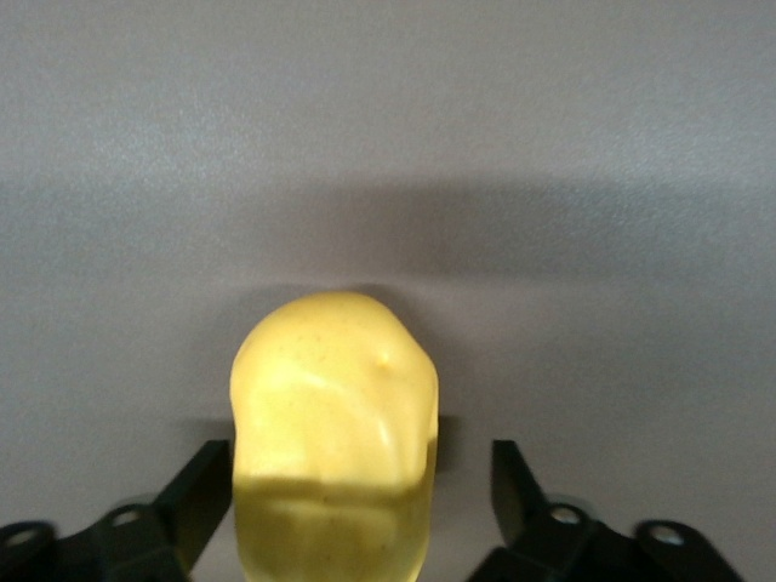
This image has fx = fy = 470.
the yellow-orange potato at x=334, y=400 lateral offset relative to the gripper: left by 0.4 centimetres
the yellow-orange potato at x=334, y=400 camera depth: 11.9 centimetres
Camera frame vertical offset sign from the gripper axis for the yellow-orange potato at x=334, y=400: up
